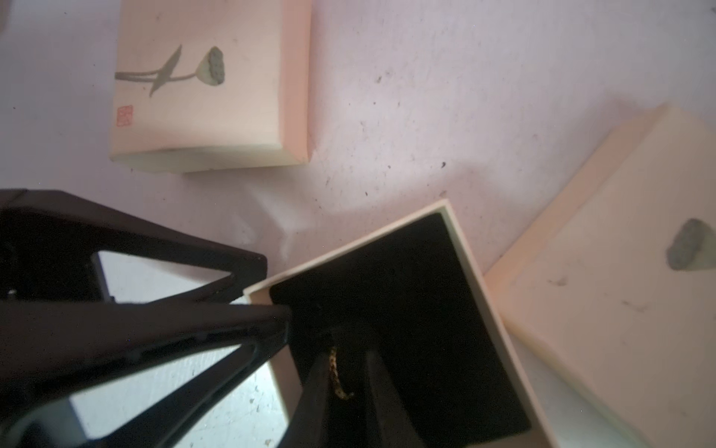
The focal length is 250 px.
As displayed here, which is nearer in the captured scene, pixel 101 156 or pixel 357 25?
pixel 357 25

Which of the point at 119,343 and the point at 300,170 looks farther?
the point at 300,170

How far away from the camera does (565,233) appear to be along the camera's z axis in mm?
110

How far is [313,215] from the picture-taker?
0.134 metres

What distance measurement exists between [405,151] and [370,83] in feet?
0.129

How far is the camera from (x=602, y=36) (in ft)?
0.372

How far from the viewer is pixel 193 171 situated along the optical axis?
149 mm

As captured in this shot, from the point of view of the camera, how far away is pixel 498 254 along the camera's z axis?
115 millimetres

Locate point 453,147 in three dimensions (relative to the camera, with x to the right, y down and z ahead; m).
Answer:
(0.052, -0.035, 0.122)

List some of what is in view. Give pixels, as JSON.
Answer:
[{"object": "ring", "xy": [333, 360]}]

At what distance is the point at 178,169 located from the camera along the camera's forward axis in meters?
0.143

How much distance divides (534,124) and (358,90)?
0.086m

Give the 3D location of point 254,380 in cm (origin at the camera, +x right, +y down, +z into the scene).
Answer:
(-5.0, 7.8, 13.5)

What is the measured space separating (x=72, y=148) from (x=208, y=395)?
0.196 m

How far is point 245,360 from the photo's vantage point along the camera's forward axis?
9.7cm

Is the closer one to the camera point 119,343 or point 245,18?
point 119,343

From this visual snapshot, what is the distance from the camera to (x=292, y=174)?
0.454 ft

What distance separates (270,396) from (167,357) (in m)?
0.078
